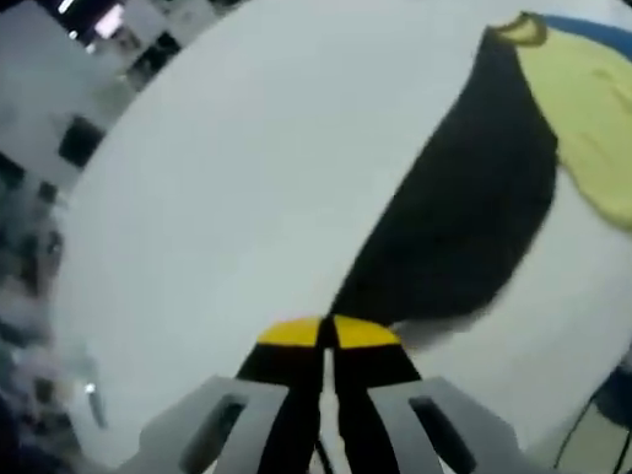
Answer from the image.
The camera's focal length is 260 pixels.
**Question:** Say the depth of the dark template at (469, 209). In centimeters, please.
**Answer:** 19.1 cm

**Question:** In this picture, how far from the camera is the point at (264, 227)? In centimeters, please.
**Answer:** 27.5 cm

**Question:** How far back from the lens is the point at (258, 268)? In centimeters, please.
**Answer:** 26.4 cm

**Question:** How far is the point at (243, 53) from where the picture was taken? In centimeters, please.
**Answer:** 43.1 cm

**Question:** distance from the dark template at (469, 209) to the point at (176, 269)? In centimeters, please.
**Answer:** 34.9 cm

